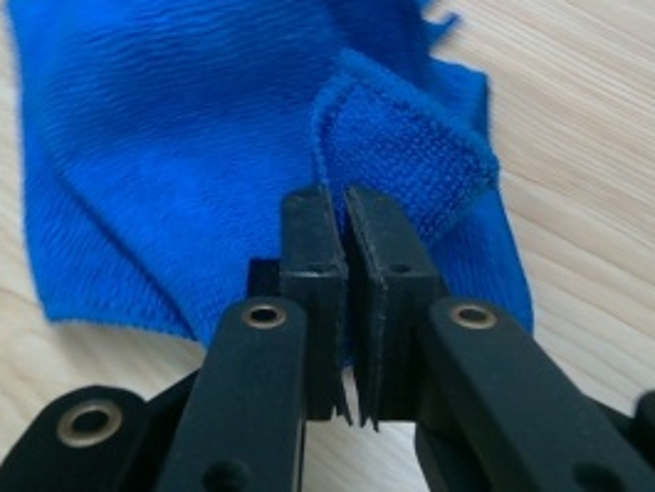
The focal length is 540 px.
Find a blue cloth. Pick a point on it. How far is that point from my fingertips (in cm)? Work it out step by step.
Where the fingertips would meet: at (330, 226), depth ≈ 11.2 cm
Blue cloth: at (233, 77), depth ≈ 16.3 cm
Forward = object depth - fingertip depth = 16.3 - 11.2 = 5.1 cm
Right of the fingertips ≈ -2.5 cm
Down from the fingertips ≈ -4.2 cm
Distance = √(forward² + right² + down²) = √(5.1² + (-2.5)² + (-4.2)²) = 7.1 cm
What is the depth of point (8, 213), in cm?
16.7
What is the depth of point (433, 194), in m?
0.12
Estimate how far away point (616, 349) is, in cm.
13.7
